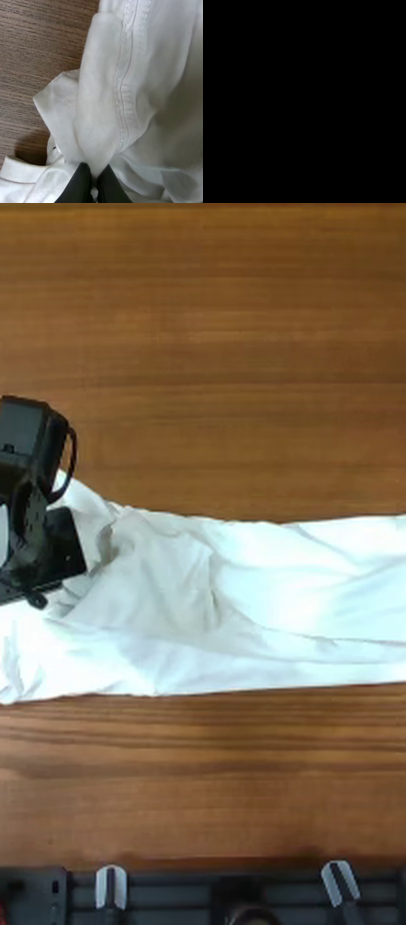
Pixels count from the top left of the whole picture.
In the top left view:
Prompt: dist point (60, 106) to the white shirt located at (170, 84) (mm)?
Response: From point (60, 106) to the white shirt located at (170, 84) it is 64 mm.

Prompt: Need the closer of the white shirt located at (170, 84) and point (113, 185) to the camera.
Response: Looking at the white shirt located at (170, 84) and point (113, 185), what sits nearer the lens is point (113, 185).

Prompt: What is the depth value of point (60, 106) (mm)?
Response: The scene depth at point (60, 106) is 102 mm.

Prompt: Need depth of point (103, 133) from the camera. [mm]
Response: From the viewpoint of this photo, point (103, 133) is 100 mm away.

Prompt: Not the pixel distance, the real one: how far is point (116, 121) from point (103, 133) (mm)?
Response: Point (103, 133) lies at a distance from point (116, 121) of about 10 mm.

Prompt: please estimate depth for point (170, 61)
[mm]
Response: The scene depth at point (170, 61) is 102 mm.

